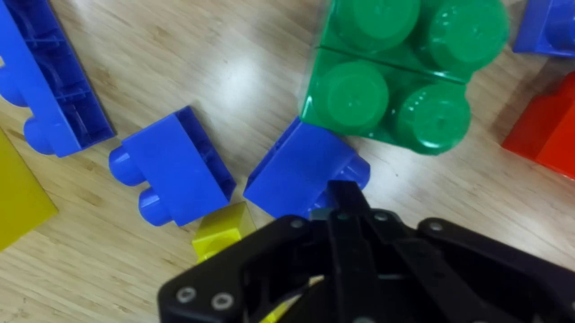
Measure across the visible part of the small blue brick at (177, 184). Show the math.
Real size ≈ 6.2 cm
Opposite edges: (144, 129), (198, 218)
Apparent size = √((198 - 144)² + (218 - 129)²) = 104 px
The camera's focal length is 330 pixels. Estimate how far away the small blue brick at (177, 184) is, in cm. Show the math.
Distance = focal length × real size / apparent size = 330 × 6.2 / 104 = 19.7 cm
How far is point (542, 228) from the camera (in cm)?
24.0
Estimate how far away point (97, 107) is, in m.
0.209
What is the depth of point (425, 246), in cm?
10.2
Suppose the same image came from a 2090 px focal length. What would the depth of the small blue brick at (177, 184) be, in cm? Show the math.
Distance = focal length × real size / apparent size = 2090 × 6.2 / 104 = 124.6 cm
